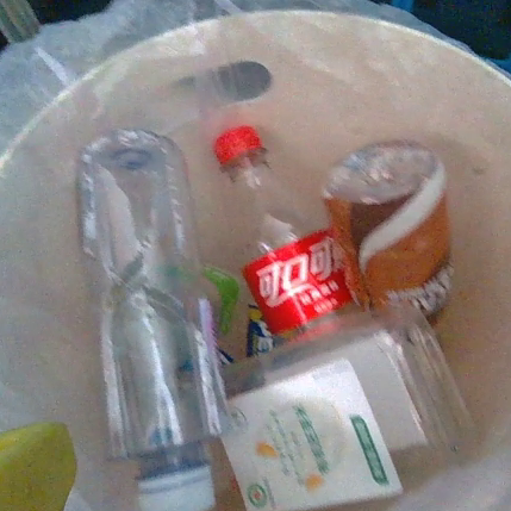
**Report the distance the white cap at (x=176, y=497) lies ahead of the fingertips along the gripper's heading. Roughly is fine. Use a full sentence.**
Along the gripper's pointing direction, the white cap at (x=176, y=497) lies ahead of the fingertips by 6 centimeters.

**Operator check: the white cap at (x=176, y=497) left or right of TCP? Use a full sentence.**
The side of the gripper that the white cap at (x=176, y=497) is on is the left.

**In the gripper frame, how far must I translate up or down so I'm aligned with the white cap at (x=176, y=497)? Roughly is fine. Use a full sentence.**
The up/down offset of the white cap at (x=176, y=497) from the tool axis, in the gripper's frame, is 9 centimeters down.

